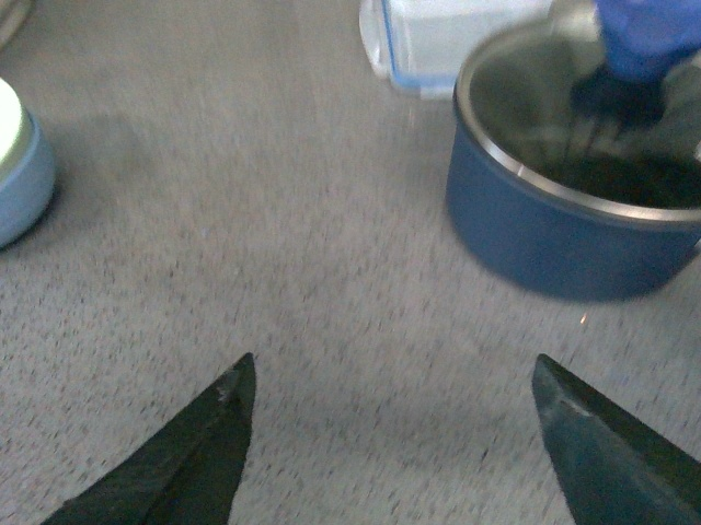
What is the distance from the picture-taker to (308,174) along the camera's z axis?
337mm

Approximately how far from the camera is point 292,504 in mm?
212

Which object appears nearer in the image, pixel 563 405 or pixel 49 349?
pixel 563 405

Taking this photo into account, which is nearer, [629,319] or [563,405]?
[563,405]

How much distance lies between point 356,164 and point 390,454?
21.2 cm

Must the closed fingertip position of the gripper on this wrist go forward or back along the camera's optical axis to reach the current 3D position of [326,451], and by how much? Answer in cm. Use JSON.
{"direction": "forward", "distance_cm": 12.5}

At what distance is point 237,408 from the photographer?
8.5cm

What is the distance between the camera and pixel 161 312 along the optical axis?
0.28 metres

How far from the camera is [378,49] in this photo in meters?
0.41

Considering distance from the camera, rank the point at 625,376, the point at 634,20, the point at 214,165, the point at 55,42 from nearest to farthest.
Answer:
the point at 634,20 → the point at 625,376 → the point at 214,165 → the point at 55,42

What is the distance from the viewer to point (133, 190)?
338mm

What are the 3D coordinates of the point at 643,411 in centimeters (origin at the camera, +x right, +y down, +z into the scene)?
(15.4, 7.6, 22.8)

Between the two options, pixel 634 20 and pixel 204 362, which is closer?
pixel 634 20

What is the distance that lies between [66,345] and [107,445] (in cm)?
7.5

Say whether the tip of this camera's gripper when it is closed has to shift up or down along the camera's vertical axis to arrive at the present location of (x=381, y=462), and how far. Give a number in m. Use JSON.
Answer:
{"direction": "down", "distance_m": 0.077}

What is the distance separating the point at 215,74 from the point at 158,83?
0.182 feet

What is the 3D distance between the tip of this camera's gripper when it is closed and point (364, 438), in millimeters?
144

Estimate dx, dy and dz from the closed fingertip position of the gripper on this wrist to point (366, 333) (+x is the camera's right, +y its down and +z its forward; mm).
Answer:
(1, 17, 161)

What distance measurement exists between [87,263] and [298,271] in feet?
0.49

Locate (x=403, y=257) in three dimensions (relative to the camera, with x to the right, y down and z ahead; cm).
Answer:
(3.5, -0.7, 28.9)

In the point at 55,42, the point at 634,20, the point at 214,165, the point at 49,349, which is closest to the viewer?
the point at 634,20

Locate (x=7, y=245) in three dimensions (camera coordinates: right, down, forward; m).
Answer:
(-0.250, -0.016, 0.313)

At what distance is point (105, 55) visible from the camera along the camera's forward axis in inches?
17.81

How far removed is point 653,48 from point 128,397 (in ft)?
1.02

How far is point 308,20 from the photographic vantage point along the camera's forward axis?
1.528ft

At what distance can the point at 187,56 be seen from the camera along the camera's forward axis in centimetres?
44.2

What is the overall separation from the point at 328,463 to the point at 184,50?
427 millimetres
